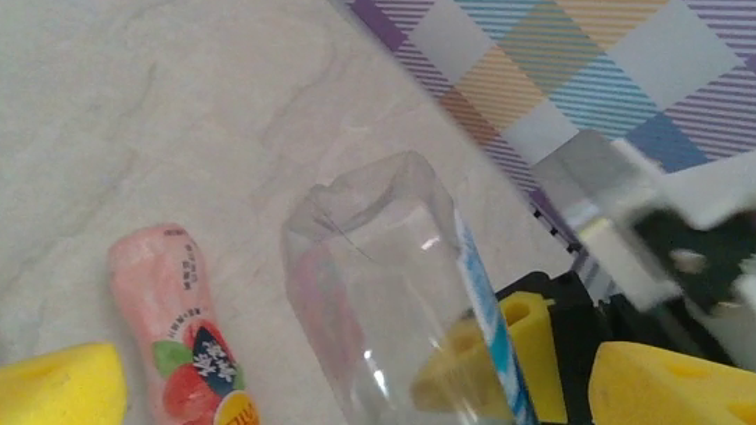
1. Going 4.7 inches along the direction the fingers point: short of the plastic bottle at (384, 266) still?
Nope.
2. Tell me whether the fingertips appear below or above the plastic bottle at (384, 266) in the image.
Below.
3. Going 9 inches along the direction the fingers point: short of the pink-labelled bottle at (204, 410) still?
Nope.
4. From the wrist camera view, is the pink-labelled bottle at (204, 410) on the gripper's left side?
Yep.
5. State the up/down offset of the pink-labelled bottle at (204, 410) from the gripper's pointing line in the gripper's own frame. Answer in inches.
Down 8.8 inches.
